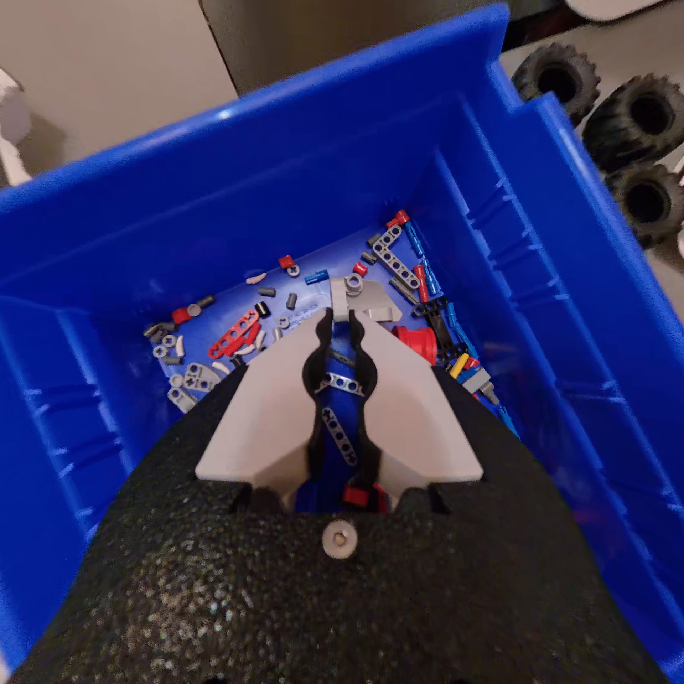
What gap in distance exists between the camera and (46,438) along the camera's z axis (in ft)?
0.330

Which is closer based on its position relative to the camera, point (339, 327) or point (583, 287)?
point (583, 287)

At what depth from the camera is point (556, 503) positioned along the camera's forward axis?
59 millimetres

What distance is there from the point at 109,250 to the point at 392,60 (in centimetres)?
12.3

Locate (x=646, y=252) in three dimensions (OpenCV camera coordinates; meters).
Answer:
(0.217, -0.064, 0.204)

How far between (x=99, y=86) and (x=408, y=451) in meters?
0.293

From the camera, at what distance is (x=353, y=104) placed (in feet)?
0.337

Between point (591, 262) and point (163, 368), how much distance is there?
0.218 meters

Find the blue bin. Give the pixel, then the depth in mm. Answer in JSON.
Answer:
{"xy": [555, 259], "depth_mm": 115}

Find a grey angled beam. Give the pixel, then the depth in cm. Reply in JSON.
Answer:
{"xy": [394, 260], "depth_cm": 18.4}

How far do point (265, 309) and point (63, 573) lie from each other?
13.4 cm

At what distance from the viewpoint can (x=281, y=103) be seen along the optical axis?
0.092 metres

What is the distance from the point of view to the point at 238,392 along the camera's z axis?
0.281 feet

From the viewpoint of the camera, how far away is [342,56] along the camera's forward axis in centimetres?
20.3

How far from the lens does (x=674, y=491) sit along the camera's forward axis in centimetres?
11.2

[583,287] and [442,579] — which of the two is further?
[583,287]

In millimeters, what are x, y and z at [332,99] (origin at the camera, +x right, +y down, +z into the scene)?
(-3, -83, 98)

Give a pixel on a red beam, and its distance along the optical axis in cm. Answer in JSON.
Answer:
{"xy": [235, 338], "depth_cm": 17.8}

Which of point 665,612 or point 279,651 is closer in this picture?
point 279,651

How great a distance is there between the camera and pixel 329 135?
110 mm

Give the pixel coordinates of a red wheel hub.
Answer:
[414, 342]
